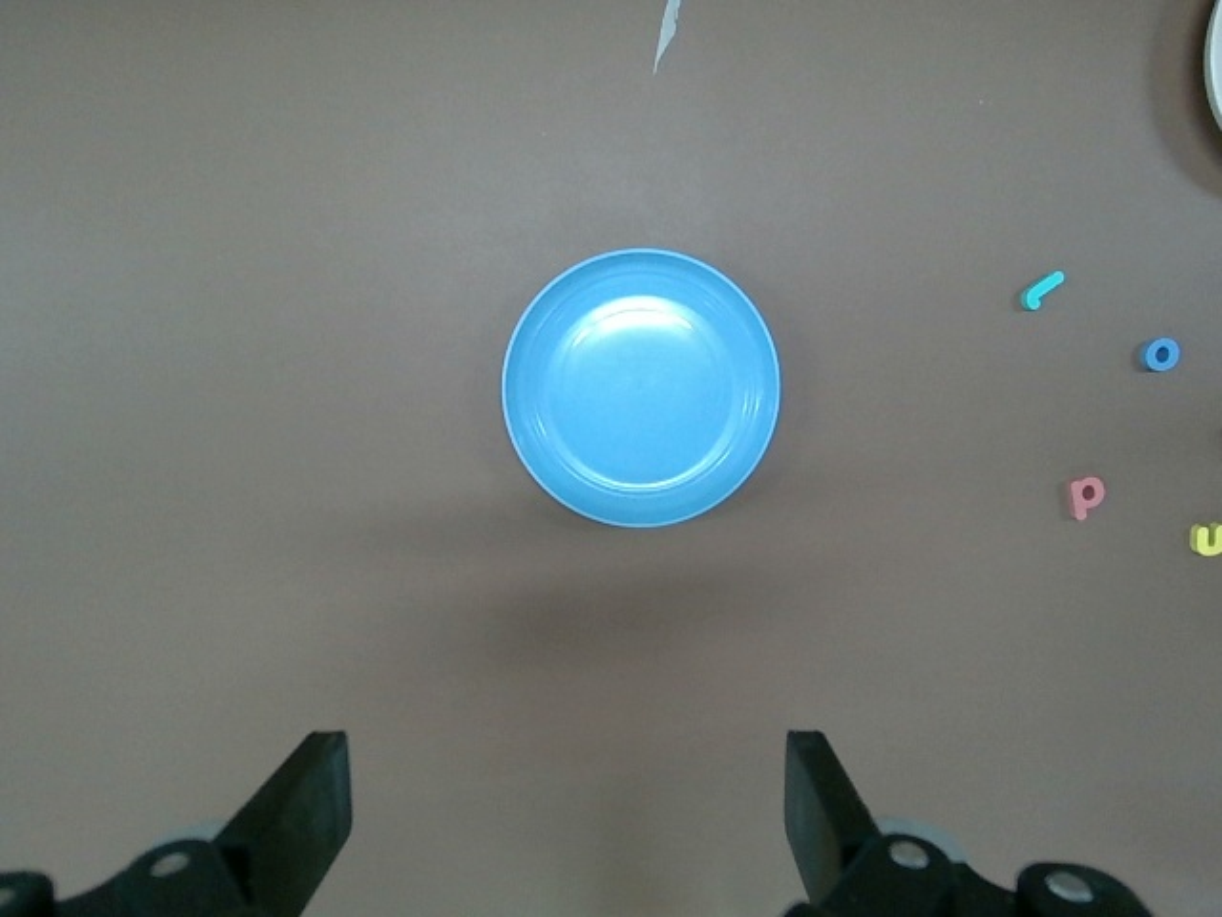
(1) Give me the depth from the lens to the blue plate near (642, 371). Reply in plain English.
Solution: 0.539 m, roughly.
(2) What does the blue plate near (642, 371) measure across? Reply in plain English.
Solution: My estimate is 0.197 m.
